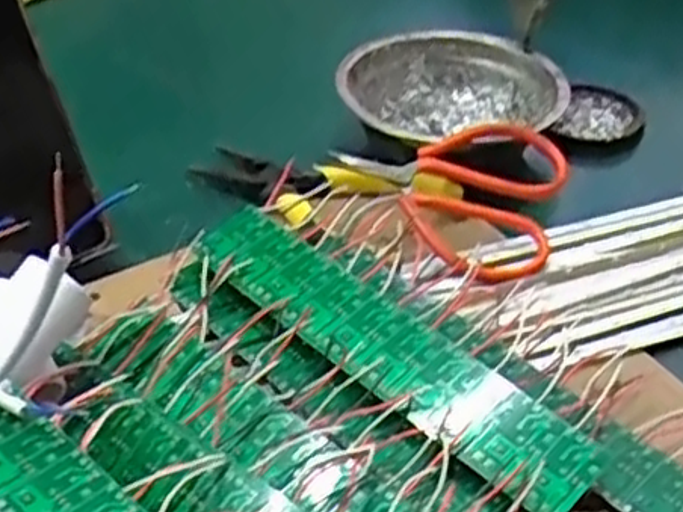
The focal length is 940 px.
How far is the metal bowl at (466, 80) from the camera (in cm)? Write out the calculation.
Edges: (340, 98), (563, 73)
Physical size ≈ 13.1 cm
Size in pixels = √((563 − 340)² + (98 − 73)²) = 224 px
Depth = focal length × physical size / size in pixels = 940 × 13.1 / 224 = 55.0 cm
